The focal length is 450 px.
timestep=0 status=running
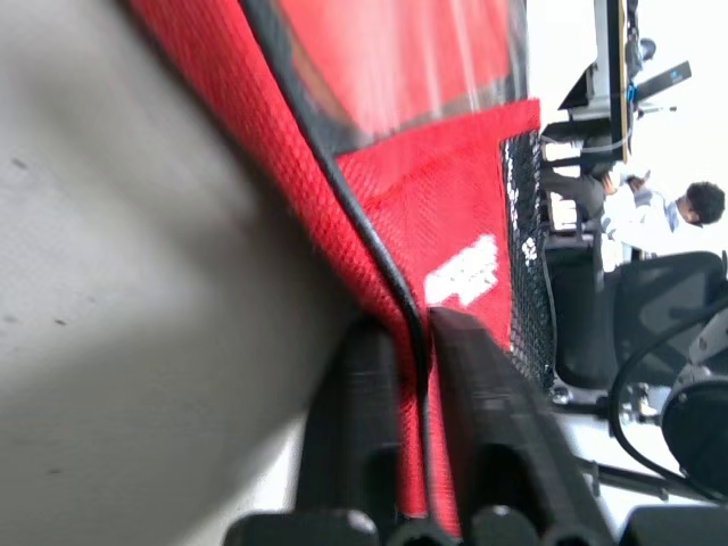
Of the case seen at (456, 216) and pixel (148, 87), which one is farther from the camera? The case seen at (456, 216)
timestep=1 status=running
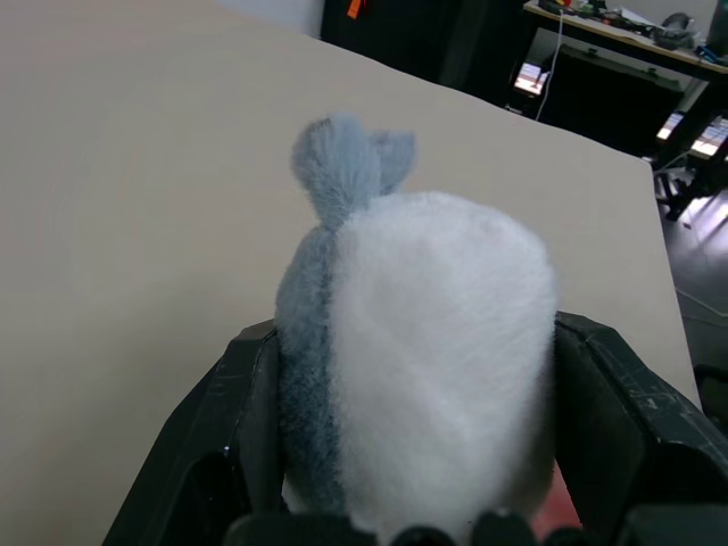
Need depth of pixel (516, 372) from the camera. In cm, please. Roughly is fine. 8 cm
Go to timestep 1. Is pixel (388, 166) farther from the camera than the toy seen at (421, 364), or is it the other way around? Pixel (388, 166)
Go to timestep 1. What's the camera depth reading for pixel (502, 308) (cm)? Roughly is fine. 8 cm
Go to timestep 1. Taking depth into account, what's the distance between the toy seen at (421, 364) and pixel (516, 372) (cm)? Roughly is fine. 2 cm
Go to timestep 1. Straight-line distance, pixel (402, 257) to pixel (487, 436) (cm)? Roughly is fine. 3 cm
